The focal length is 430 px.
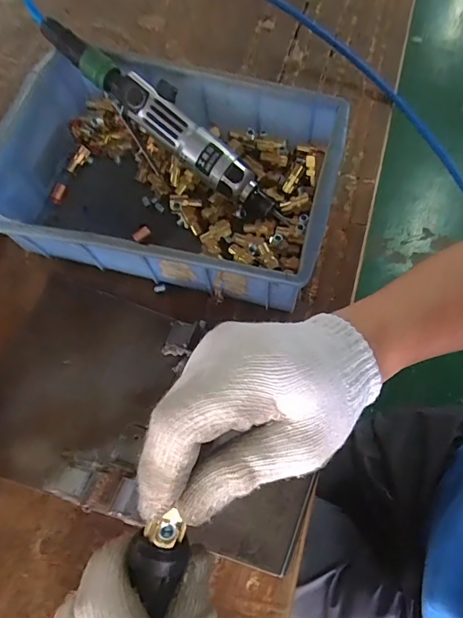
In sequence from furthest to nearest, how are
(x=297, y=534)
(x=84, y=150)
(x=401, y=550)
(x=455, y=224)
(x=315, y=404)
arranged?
1. (x=455, y=224)
2. (x=84, y=150)
3. (x=401, y=550)
4. (x=297, y=534)
5. (x=315, y=404)

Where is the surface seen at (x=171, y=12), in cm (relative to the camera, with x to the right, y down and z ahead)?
(-6.8, -37.3, 61.7)

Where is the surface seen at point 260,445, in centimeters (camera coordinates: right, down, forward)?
(1.5, 6.7, 20.2)

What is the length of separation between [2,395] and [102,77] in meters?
0.303

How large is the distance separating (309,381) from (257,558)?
20.6cm

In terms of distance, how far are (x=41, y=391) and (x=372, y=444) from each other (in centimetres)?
36.2

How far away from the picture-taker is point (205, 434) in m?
0.186

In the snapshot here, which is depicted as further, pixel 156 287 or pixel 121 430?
pixel 156 287

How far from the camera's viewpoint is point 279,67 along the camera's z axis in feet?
1.882

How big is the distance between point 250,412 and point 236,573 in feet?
0.731

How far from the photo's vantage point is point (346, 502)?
461mm

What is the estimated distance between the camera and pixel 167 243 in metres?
0.462

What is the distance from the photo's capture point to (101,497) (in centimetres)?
35.5

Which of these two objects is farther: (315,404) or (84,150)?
(84,150)

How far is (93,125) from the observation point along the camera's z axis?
0.499 meters

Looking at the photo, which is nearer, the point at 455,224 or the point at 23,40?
the point at 23,40

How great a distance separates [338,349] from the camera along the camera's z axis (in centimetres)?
22.5

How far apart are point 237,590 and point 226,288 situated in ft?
0.853

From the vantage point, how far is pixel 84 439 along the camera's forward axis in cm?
37.8

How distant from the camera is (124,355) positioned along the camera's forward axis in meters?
0.410

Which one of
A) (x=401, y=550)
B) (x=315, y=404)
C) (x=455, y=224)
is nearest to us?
(x=315, y=404)

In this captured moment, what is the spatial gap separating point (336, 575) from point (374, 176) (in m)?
0.433

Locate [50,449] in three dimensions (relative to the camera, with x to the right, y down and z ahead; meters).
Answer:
(-0.148, 0.120, 0.376)
